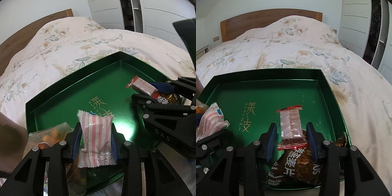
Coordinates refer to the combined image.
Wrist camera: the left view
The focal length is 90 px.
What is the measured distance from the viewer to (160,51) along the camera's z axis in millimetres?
288

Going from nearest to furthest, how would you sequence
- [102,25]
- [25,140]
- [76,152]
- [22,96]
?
[76,152]
[25,140]
[22,96]
[102,25]

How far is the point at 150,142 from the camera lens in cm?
11.5

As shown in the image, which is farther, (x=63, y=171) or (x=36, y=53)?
(x=36, y=53)

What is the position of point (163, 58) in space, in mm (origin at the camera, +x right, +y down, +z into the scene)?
(236, -144, 246)

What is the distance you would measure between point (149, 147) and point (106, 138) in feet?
0.251

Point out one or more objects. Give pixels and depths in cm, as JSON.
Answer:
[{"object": "pink-striped packet", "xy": [96, 132], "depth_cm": 9.3}]

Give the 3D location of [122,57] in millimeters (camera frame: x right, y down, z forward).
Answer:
(75, -121, 252)

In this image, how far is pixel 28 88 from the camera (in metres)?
0.271

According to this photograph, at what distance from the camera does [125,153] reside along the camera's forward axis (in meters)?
0.064

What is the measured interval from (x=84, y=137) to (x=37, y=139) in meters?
0.054

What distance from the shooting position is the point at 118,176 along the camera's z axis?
0.088 metres

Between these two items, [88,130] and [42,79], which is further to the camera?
[42,79]

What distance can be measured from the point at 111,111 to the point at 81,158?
0.328 feet

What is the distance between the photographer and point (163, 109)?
84 millimetres

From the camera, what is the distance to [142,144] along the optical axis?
0.115m

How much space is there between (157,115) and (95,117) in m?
0.070

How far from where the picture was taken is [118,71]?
0.771 ft
